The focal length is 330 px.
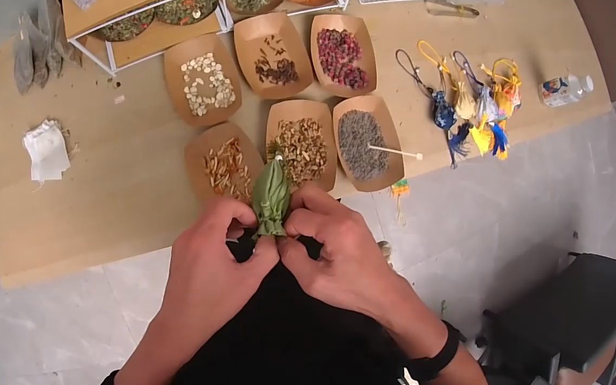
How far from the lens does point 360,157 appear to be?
613mm

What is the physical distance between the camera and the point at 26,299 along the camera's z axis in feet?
3.68

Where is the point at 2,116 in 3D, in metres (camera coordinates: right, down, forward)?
(-0.668, -0.189, 0.491)

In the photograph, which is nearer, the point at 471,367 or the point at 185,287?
the point at 185,287

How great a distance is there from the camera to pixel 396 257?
5.173 feet

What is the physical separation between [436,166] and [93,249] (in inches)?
27.87

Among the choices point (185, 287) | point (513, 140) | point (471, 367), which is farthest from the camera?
point (513, 140)

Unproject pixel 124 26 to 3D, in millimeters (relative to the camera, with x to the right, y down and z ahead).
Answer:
(-321, -320, 493)

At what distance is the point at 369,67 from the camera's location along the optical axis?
61.2 centimetres

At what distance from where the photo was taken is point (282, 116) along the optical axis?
0.60m

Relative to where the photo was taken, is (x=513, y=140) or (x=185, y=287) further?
(x=513, y=140)

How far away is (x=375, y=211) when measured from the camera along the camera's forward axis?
144.0 centimetres

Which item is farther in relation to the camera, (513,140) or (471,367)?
(513,140)

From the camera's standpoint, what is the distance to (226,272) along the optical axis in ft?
0.81

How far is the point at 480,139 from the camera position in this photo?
691 mm

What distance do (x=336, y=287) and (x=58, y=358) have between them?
171.5cm

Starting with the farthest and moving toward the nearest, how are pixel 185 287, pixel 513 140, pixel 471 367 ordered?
pixel 513 140 > pixel 471 367 > pixel 185 287

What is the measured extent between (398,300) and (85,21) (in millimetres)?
536

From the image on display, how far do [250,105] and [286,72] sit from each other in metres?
0.10

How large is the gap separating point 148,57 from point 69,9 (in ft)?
0.62

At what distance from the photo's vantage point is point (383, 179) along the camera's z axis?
0.63m

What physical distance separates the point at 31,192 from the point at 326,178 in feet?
1.95

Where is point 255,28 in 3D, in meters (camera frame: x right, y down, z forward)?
(-0.087, -0.318, 0.582)
